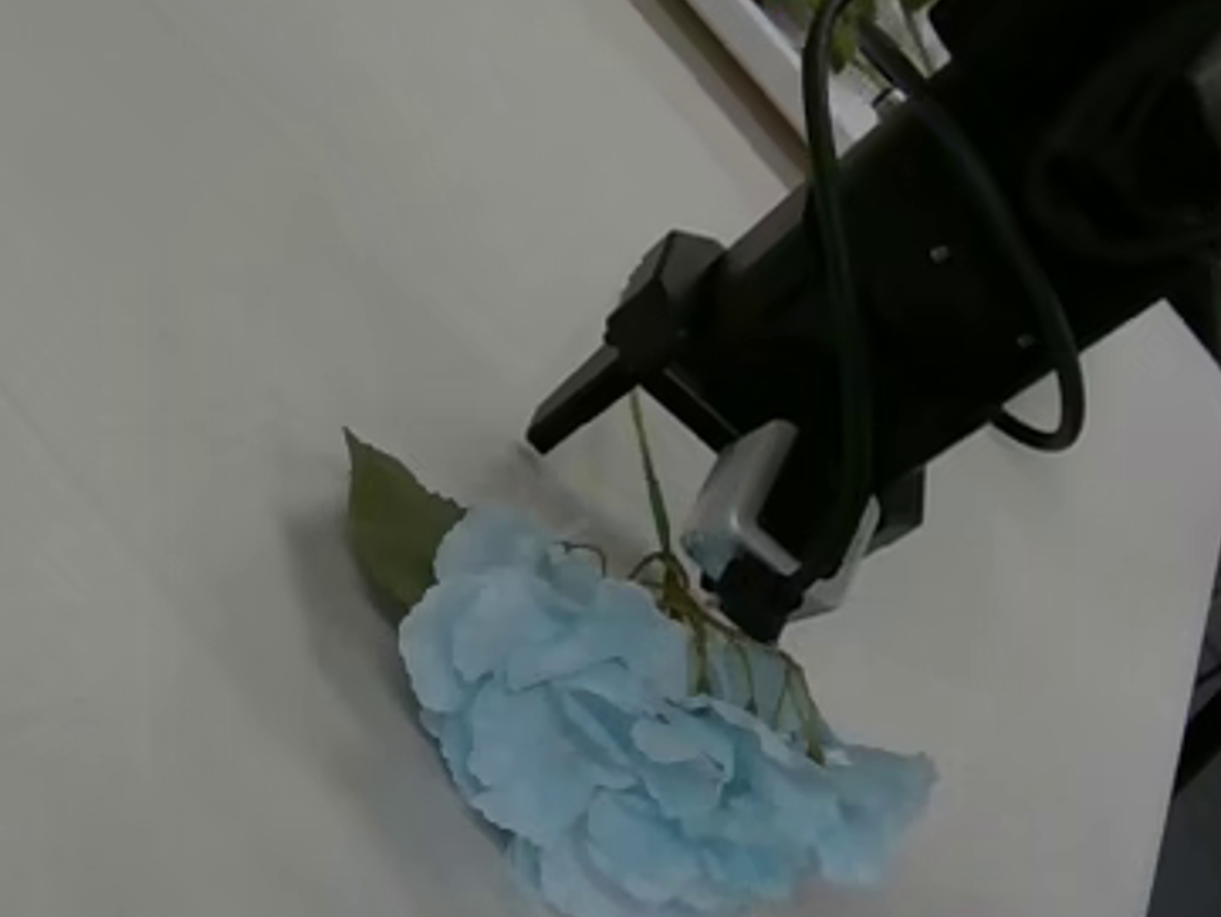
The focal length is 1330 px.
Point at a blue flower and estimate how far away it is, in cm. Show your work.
Pixel: (580, 719)
Edge pixels: (399, 635), (850, 882)
Span in the image = sqrt((850 - 399)**2 + (882 - 635)**2) = 514 px
Actual span ~ 14.6 cm
Distance from the camera = focal length * actual span / span in the image = 1330 * 14.6 / 514 = 37.8 cm
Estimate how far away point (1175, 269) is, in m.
0.321
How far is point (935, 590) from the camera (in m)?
0.602
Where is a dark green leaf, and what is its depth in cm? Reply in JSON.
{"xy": [394, 529], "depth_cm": 40.8}
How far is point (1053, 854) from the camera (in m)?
0.556
